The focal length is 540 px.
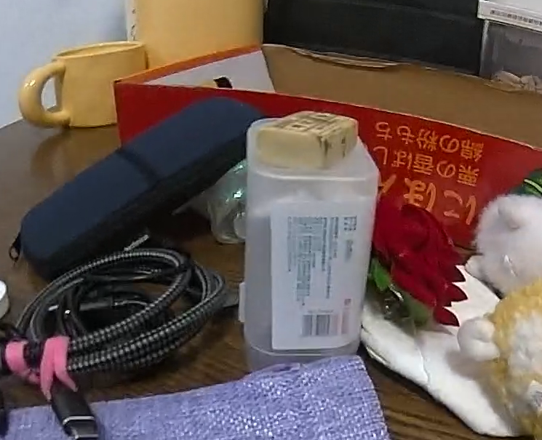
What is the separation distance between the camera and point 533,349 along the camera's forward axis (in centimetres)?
14.9

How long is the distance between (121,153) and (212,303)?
12.2 centimetres

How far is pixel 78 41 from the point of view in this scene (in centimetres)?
91.8

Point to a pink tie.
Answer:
[56, 357]

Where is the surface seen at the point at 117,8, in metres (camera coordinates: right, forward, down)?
(-0.251, 0.861, -0.378)

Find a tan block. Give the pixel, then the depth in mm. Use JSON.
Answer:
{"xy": [305, 137], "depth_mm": 160}

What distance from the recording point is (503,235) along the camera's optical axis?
22.7 cm

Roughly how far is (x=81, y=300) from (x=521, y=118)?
1.359 feet

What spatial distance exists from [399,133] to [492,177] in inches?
2.17

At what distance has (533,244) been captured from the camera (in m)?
0.210

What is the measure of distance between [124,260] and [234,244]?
6.6 centimetres

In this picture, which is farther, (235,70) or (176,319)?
(235,70)

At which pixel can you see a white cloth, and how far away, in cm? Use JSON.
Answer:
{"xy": [439, 354], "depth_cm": 18.7}

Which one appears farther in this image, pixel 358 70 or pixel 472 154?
pixel 358 70

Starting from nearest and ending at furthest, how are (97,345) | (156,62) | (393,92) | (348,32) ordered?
(97,345), (393,92), (156,62), (348,32)

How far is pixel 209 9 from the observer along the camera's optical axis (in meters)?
0.531

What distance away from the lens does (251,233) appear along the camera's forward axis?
17.6 cm

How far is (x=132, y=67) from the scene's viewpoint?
522 millimetres

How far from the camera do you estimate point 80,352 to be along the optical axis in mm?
178

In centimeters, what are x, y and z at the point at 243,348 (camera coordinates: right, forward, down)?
(-1.1, 20.8, 5.0)
